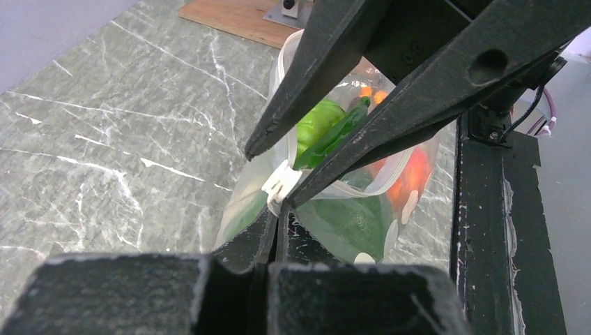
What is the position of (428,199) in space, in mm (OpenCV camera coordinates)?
(187, 42, 418)

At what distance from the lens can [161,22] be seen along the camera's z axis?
62.4 cm

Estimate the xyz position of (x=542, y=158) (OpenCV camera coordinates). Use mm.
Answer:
(395, -17, 474)

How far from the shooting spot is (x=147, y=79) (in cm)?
51.7

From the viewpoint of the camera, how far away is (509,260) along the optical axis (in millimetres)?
369

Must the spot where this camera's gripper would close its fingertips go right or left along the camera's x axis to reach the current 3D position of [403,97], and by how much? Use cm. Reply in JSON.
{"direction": "right", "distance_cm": 4.0}

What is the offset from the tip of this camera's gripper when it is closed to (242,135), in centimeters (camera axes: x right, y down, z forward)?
(-7.4, -6.9, 31.0)

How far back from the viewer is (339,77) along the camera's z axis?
0.129m

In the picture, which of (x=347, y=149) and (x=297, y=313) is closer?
(x=297, y=313)

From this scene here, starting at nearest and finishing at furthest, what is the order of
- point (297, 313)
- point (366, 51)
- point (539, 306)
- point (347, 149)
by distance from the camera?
point (297, 313), point (347, 149), point (366, 51), point (539, 306)

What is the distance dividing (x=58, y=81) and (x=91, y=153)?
0.185 m

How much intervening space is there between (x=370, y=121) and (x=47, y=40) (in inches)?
25.46

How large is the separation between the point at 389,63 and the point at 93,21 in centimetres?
66.5

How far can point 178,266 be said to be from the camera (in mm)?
33

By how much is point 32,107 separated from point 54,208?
0.202 metres

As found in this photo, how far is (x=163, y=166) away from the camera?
1.362 ft

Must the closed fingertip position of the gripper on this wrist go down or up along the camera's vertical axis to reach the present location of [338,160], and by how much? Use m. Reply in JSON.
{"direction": "up", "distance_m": 0.021}

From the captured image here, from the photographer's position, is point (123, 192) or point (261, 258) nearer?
point (261, 258)

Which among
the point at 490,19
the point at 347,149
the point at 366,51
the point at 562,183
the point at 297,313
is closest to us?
the point at 297,313

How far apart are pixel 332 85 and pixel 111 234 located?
343 mm

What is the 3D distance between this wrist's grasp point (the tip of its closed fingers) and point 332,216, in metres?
0.037

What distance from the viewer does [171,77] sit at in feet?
1.723

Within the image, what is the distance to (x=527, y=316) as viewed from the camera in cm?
33.1

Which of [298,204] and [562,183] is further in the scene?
[562,183]

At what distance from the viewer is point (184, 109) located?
0.483 metres

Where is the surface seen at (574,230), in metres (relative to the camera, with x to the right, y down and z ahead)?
(0.377, 0.082, 0.401)

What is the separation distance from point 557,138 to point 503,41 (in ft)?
1.907
